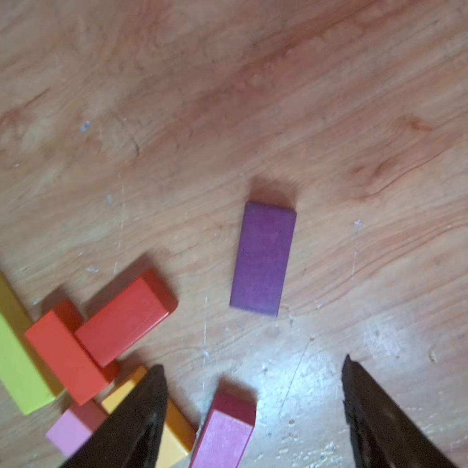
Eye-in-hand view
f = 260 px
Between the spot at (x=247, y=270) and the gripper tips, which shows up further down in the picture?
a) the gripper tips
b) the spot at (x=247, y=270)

a

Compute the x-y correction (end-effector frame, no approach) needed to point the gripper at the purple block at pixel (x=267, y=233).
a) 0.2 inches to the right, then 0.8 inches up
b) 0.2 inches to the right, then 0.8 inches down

a

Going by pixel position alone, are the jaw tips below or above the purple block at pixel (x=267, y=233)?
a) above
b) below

b

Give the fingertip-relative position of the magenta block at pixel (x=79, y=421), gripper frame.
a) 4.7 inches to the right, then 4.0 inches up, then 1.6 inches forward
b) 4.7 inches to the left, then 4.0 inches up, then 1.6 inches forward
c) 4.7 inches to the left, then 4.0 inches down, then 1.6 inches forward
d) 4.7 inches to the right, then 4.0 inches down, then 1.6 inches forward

c

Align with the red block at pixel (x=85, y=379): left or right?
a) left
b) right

a

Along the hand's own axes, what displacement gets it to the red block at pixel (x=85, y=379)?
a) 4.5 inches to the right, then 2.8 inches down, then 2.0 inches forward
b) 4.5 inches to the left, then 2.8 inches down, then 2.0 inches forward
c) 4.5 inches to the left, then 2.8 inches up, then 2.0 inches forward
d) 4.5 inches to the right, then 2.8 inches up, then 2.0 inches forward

b

